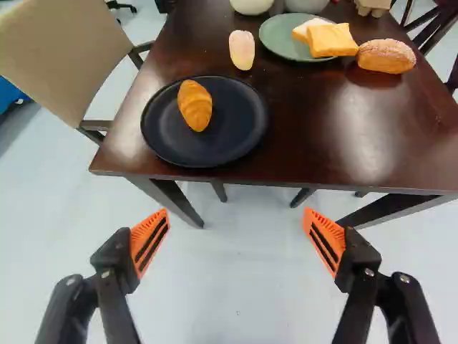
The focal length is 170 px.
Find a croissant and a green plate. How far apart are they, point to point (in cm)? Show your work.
Croissant: pixel (195, 106), depth ≈ 31.8 cm
Green plate: pixel (279, 43), depth ≈ 47.1 cm
Gap across the image ≈ 31.1 cm
Depth gap = 47.1 - 31.8 = 15.3 cm
Total distance = sqrt(gap across the image^2 + depth gap^2) = sqrt(31.1^2 + 15.3^2) = 34.7 cm
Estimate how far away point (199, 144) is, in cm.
32.2
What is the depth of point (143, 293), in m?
0.794
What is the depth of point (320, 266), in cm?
83.4
